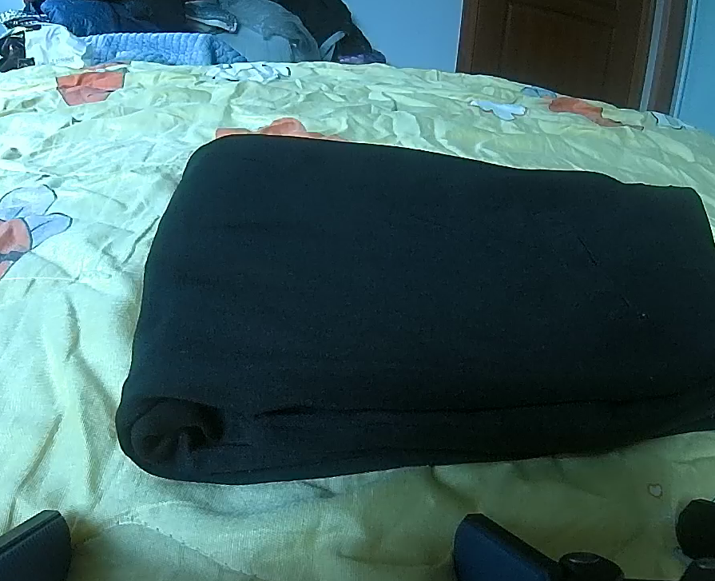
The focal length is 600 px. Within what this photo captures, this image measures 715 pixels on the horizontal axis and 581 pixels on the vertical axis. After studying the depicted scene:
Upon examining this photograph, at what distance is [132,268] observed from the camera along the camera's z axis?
0.806 ft

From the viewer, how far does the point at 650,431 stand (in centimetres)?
18.0

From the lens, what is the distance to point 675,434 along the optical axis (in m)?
0.19

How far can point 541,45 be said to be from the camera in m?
2.32

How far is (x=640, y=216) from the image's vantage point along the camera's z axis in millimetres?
282

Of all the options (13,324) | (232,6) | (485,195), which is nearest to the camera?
(13,324)

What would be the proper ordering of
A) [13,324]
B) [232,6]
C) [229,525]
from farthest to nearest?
1. [232,6]
2. [13,324]
3. [229,525]

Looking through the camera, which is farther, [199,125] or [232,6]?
[232,6]

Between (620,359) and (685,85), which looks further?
(685,85)

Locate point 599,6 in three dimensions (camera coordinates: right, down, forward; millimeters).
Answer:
(1074, -1252, 2227)

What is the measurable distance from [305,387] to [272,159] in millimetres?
171

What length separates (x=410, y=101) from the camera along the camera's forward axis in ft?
1.93

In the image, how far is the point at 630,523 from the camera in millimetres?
155

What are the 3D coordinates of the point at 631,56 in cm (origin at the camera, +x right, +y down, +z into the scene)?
(124.2, -107.4, 232.2)

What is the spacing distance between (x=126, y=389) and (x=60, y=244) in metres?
0.16

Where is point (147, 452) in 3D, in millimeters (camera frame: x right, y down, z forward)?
(-55, 42, 144)

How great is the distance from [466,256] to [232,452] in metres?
0.12

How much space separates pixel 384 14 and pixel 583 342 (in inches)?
96.13

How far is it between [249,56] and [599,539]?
196.5 cm

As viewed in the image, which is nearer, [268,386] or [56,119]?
[268,386]

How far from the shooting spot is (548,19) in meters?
2.27

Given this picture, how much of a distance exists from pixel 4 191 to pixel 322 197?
0.21 metres

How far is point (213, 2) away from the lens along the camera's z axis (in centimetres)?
186.8
